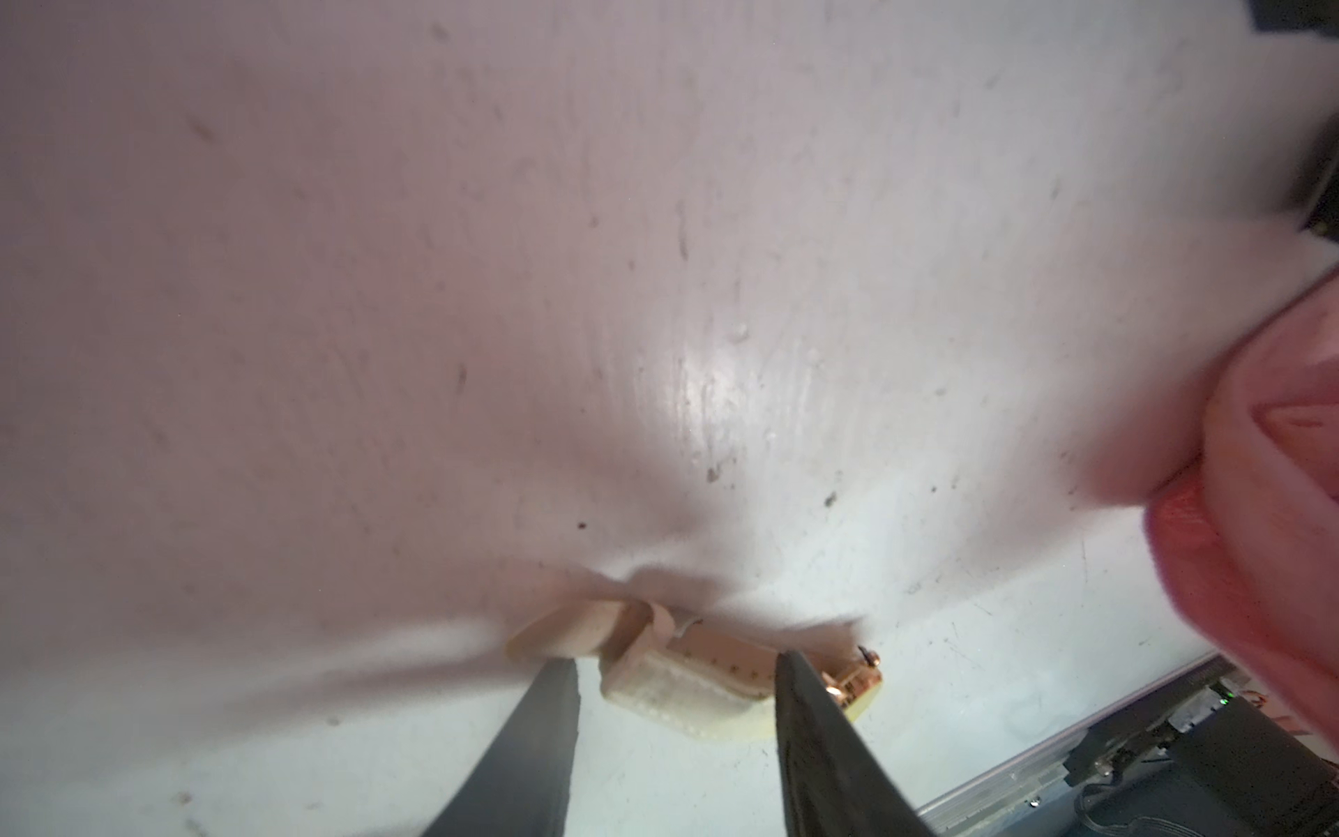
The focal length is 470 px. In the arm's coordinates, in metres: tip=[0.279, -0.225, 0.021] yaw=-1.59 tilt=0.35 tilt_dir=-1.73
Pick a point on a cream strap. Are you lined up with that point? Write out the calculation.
Cream strap: at (681, 678)
Spot straight below the gripper: (673, 677)
Error right in the image ≈ 0.001 m
Error up in the image ≈ 0.003 m
Image right, in the arm's axes = (cos(yaw), sin(yaw)) = (cos(-1.59), sin(-1.59)) = (-0.019, -1.000)
Image up, in the arm's axes = (-sin(yaw), cos(yaw)) = (1.000, -0.019)
Move = error right × image right + error up × image up = 0.001 × (-0.019, -1.000) + 0.003 × (1.000, -0.019) = (0.003, -0.001) m
Target = tip + move = (0.279, -0.225) + (0.003, -0.001) = (0.282, -0.226) m
Distance to move = √(0.003² + (-0.001)²) = 0.003 m
Lined up (within 0.02 m)? 0.003 < 0.02, so yes
